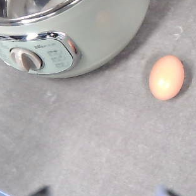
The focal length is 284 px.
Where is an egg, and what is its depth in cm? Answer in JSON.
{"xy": [166, 77], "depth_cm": 35.0}
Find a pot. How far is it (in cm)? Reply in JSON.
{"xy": [100, 31], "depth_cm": 34.1}
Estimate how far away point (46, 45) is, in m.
0.33
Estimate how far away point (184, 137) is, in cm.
36.0
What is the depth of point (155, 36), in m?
0.42
